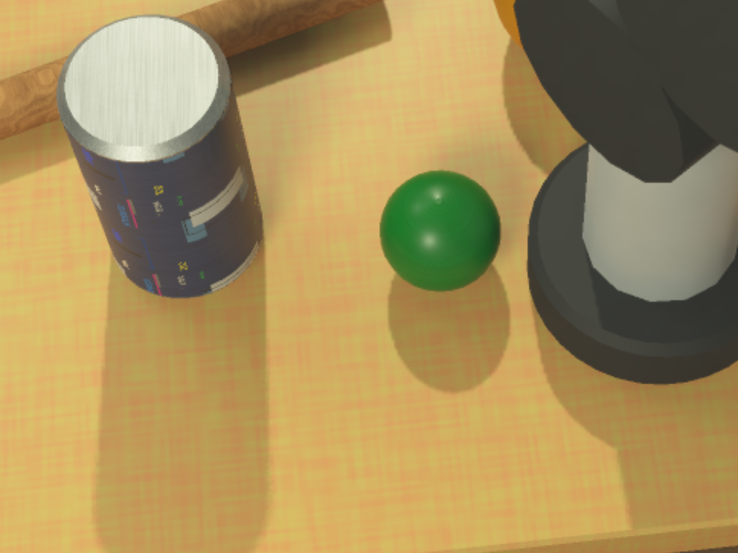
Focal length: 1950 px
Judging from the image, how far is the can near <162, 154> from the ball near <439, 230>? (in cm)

Approximately 12.3 centimetres.

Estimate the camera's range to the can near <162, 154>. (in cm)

Approximately 72.3 centimetres.

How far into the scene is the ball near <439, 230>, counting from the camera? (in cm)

Approximately 78.3 centimetres.

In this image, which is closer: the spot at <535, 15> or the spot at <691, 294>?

The spot at <535, 15>.

